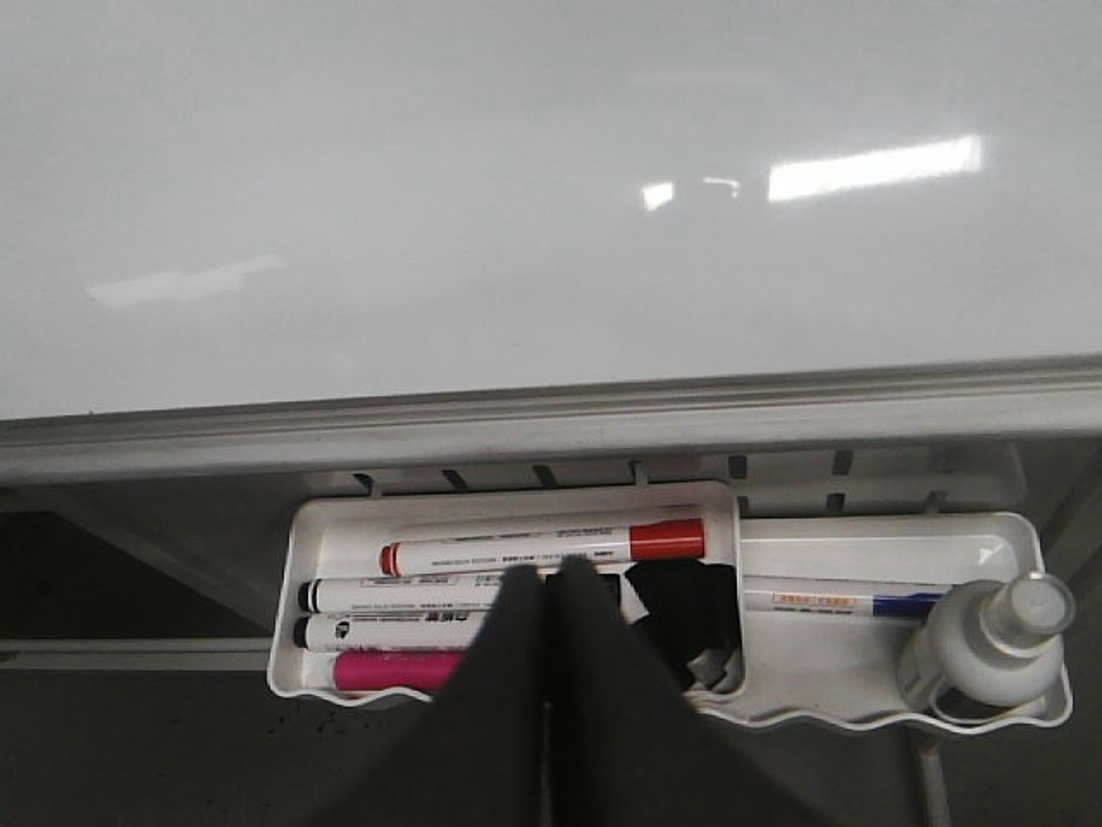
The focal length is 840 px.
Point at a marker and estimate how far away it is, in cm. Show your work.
Location: (675, 538)
Endpoints: (379, 558), (704, 537)
Span in pixels = sqrt((704 - 379)^2 + (558 - 537)^2) = 326 px
Actual span: about 14.2 cm
Depth = focal length * actual span / span in pixels = 840 * 14.2 / 326 = 36.6 cm
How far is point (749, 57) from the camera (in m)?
0.18
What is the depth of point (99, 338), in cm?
23.6
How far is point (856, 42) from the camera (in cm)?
17.9
